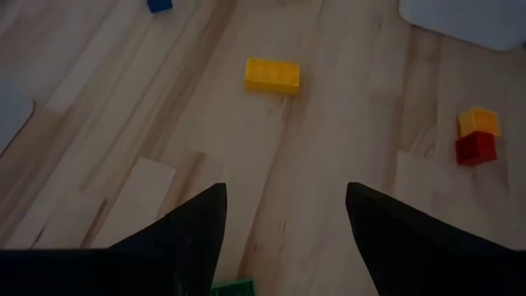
* **the small yellow-orange block at (271, 75) depth (from camera) (mm):** 307
* **the small yellow-orange block at (271, 75) in-plane fingertip correction (mm; positive means left and down):** (+3, -32)
* **the red block at (475, 149) horizontal offset from tool tip (mm; positive means left):** -227
* **the red block at (475, 149) offset from the gripper tips along pointing direction (mm):** 185
